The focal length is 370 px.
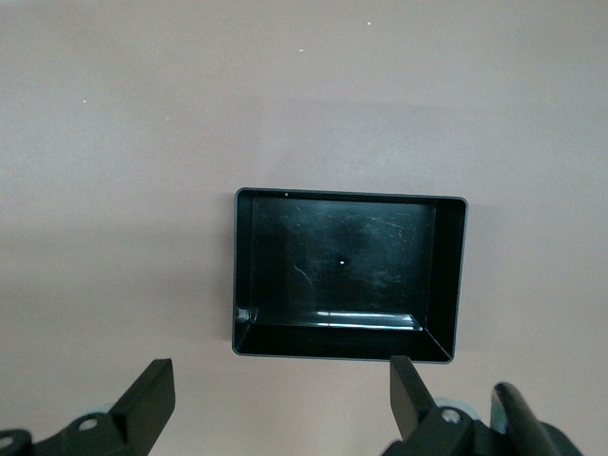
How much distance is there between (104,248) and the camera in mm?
623

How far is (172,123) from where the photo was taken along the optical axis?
0.60 meters

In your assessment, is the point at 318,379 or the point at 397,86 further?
the point at 318,379

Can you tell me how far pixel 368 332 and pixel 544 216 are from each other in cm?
35.2

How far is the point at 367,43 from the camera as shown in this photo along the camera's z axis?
58.0cm

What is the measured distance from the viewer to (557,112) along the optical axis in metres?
0.59

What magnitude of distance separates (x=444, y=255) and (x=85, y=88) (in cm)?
63.8

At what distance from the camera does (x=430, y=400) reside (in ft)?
0.38

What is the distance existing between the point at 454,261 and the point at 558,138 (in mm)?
276

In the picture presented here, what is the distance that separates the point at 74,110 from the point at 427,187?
59.5 cm

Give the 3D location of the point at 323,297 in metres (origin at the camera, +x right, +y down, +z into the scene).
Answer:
(0.029, 0.117, 0.628)

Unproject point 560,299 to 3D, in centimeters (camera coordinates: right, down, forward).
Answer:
(43.2, 12.0, 62.1)

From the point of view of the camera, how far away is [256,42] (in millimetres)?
583

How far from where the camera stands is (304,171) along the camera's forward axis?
605mm

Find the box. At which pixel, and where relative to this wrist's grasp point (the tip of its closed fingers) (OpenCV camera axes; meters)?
(451,275), offset (0.229, 0.010, 0.387)

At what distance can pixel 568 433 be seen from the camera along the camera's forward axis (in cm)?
64.6

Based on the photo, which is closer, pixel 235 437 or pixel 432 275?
pixel 432 275
